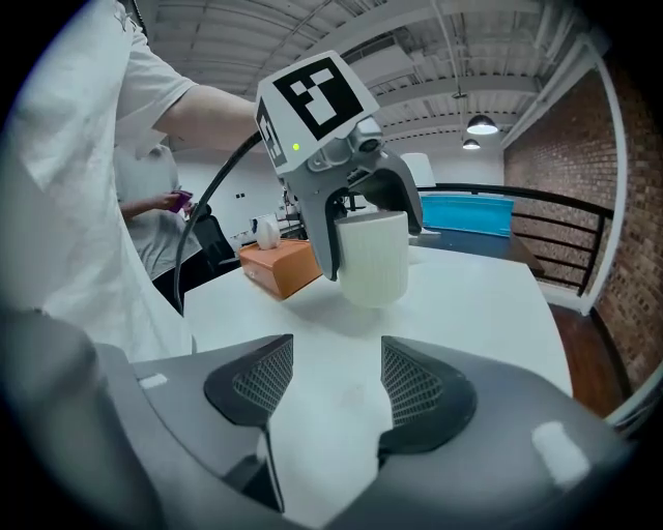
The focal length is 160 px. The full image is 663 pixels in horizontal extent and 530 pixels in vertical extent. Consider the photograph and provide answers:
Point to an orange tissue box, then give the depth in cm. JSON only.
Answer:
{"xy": [283, 265], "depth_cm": 29.6}

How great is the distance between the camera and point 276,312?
280 millimetres

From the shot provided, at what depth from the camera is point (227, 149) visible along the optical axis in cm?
271.2

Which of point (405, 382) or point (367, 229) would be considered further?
point (367, 229)

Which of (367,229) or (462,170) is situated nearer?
(367,229)

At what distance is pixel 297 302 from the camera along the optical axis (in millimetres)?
299

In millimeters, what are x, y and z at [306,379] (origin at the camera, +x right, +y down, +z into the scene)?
(-31, 144, 159)

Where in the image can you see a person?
[156, 196]

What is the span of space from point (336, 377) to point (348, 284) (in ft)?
0.38

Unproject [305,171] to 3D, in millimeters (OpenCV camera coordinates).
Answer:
(-23, -76, 123)

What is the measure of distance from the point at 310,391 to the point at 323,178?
0.22 meters

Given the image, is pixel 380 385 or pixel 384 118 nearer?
pixel 380 385

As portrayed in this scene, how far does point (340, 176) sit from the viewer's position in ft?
0.43

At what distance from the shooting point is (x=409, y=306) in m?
0.25

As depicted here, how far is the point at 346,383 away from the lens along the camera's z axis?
0.15 meters

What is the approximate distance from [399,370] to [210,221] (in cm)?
182.5

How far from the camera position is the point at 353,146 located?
4.60 inches

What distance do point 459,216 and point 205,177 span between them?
423.2 centimetres

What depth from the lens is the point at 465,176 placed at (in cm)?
332.0
